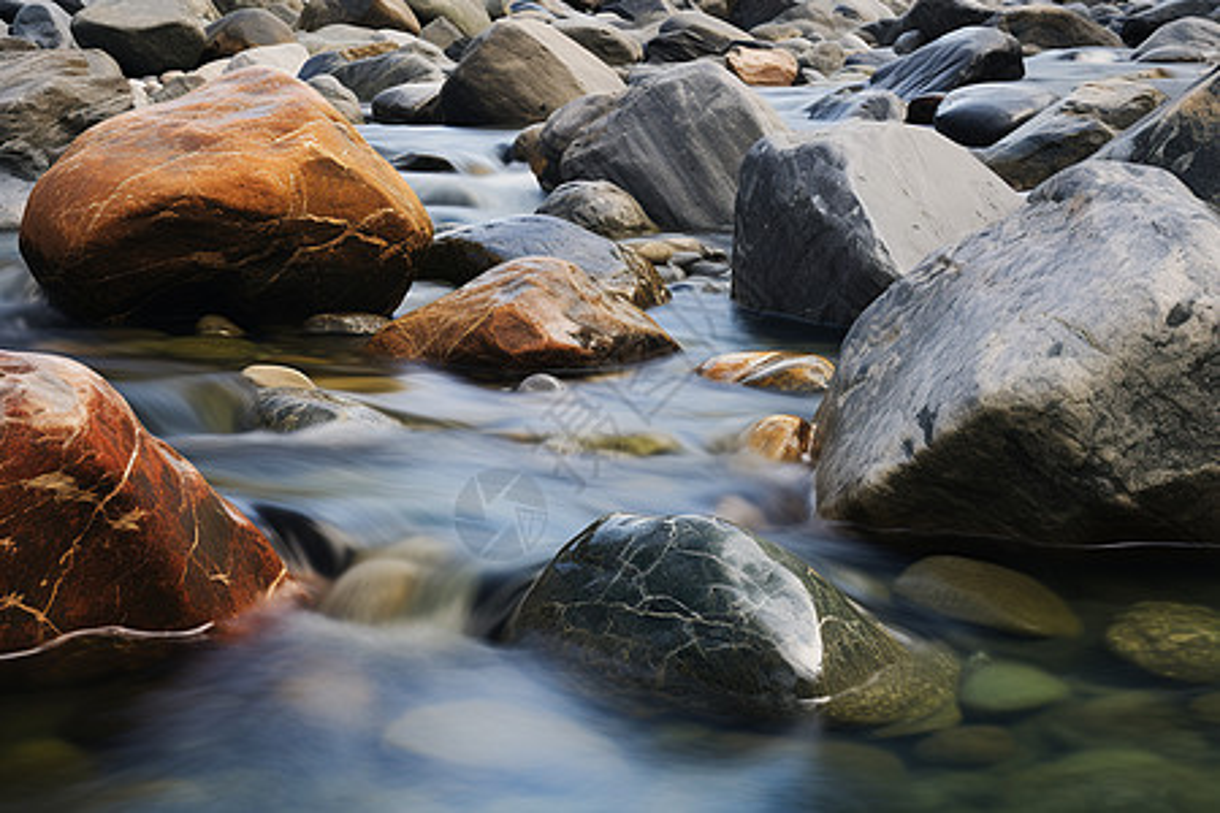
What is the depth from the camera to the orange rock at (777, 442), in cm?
485.2
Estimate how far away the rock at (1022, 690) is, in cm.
295.3
